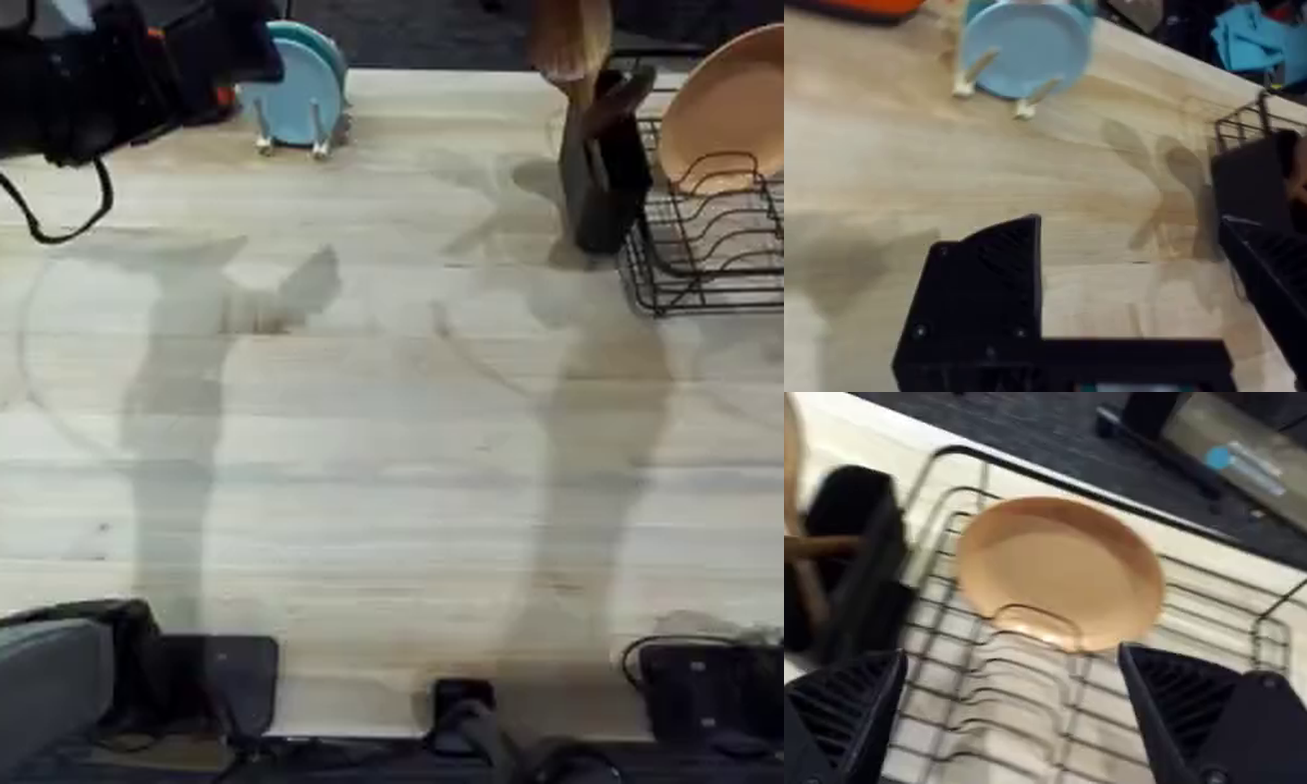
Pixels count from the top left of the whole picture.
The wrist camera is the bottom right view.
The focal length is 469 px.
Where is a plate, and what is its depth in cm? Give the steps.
Location: (1060, 572)
Edge pixels: (958, 538), (1161, 605)
Size in pixels = sqrt((1161 - 958)**2 + (605 - 538)**2) = 214 px
Real size ~ 17.4 cm
Distance = focal length * real size / size in pixels = 469 * 17.4 / 214 = 38.1 cm
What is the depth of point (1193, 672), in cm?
16.1
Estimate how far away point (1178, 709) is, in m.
0.147
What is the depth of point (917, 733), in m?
0.414
